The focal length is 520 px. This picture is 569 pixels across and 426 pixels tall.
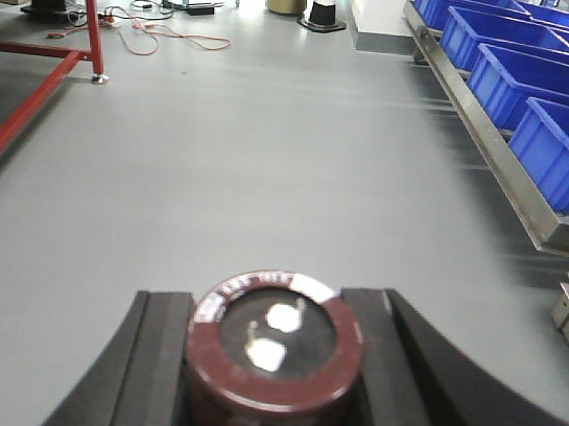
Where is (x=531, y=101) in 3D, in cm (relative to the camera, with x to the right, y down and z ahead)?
(72.5, -32.8, 153.8)

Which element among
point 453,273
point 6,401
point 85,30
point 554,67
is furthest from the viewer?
point 85,30

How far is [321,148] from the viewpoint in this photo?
84.88 inches

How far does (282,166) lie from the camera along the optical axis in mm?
2026

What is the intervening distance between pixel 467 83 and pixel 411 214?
562 mm

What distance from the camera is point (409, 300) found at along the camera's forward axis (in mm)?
1563

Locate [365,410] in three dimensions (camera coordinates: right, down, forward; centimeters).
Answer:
(1.5, 3.5, 9.6)

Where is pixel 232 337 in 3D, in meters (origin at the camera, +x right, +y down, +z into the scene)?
(-0.010, 0.024, 0.099)

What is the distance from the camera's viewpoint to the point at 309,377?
0.10 m

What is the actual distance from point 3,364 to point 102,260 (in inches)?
15.50

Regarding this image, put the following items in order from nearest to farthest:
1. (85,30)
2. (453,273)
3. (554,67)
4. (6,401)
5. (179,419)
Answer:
1. (179,419)
2. (6,401)
3. (453,273)
4. (554,67)
5. (85,30)

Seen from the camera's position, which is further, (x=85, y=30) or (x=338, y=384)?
(x=85, y=30)

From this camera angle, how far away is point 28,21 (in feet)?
9.34

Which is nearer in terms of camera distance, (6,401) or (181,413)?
(181,413)

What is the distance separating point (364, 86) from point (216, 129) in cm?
90.1

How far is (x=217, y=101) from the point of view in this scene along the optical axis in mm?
2381

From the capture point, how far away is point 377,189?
1.98m

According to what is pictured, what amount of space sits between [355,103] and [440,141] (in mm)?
451

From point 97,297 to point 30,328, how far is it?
181 millimetres

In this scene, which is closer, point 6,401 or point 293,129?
point 6,401

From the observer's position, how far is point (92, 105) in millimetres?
2237

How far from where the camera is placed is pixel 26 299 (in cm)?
140.2

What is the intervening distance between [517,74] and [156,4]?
231.7cm
